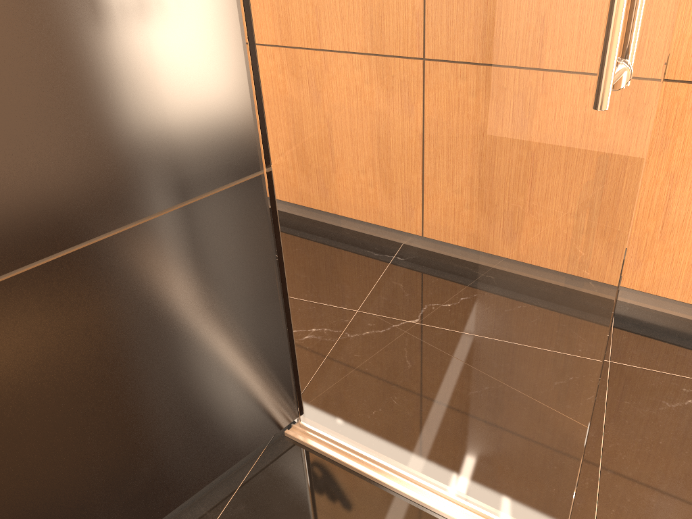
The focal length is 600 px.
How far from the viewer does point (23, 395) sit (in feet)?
4.16

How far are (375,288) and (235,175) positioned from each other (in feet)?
1.46

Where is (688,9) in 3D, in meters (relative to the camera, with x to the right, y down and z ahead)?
(1.07, -0.78, 1.88)

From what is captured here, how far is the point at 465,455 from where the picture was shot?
5.23 feet

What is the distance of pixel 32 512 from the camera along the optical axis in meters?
1.38

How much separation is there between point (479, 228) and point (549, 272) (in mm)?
164

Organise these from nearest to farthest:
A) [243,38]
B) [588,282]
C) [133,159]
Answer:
[588,282] < [133,159] < [243,38]

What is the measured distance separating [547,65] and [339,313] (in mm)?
845

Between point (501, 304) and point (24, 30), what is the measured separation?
106 centimetres

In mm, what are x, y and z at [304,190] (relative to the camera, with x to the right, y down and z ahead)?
(-102, -170, 1475)

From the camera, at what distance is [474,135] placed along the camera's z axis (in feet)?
3.77

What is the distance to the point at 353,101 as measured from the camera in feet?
4.16

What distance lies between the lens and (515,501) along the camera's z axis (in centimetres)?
157

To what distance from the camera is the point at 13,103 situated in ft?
3.51

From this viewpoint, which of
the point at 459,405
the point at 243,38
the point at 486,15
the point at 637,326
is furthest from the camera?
the point at 637,326

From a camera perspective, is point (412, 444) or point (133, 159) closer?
point (133, 159)

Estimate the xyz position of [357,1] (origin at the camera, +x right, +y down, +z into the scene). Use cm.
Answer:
(2, -50, 116)

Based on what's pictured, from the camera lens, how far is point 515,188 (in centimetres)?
115

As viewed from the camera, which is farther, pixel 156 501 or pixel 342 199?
pixel 156 501

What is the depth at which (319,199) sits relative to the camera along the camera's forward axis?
1.46 metres

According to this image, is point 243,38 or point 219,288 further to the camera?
point 219,288

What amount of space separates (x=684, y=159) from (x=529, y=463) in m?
1.27

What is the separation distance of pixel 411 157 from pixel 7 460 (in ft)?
3.55
